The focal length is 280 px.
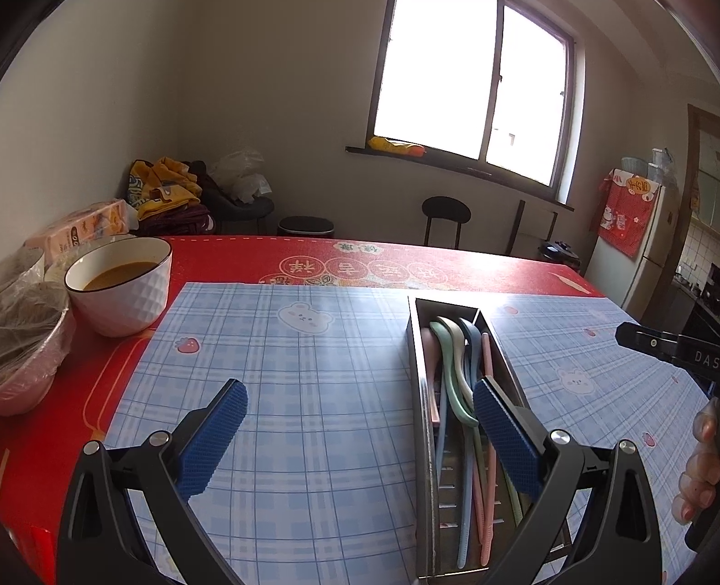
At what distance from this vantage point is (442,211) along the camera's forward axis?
125.6 centimetres

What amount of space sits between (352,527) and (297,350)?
175 millimetres

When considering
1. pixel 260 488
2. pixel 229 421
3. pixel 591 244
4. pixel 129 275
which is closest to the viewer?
pixel 229 421

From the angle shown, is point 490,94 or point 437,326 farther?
point 490,94

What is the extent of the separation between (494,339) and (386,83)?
136.3cm

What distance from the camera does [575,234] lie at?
5.123 ft

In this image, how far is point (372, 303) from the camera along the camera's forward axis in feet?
1.220

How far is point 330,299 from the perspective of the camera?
364 millimetres

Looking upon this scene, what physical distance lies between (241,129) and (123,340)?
1.081 meters

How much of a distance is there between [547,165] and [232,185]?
6.181 ft

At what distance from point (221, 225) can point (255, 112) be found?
1.734ft

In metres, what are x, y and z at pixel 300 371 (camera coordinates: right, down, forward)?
(-0.055, 0.071, 0.246)

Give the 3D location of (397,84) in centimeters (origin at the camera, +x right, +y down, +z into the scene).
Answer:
(18.7, -103.6, 111.0)

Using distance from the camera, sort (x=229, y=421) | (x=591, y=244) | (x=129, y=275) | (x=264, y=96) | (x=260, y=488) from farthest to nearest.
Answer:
(x=591, y=244)
(x=264, y=96)
(x=129, y=275)
(x=260, y=488)
(x=229, y=421)

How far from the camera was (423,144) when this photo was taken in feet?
4.242

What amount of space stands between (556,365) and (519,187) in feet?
4.672

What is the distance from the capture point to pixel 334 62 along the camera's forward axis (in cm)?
91.1

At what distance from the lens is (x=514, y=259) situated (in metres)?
0.673

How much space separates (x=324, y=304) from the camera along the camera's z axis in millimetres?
352

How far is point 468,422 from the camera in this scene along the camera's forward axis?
0.191 meters

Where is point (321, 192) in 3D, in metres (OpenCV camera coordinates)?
(-0.168, -0.443, 1.180)

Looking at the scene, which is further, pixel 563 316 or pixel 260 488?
pixel 563 316

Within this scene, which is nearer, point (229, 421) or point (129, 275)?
point (229, 421)
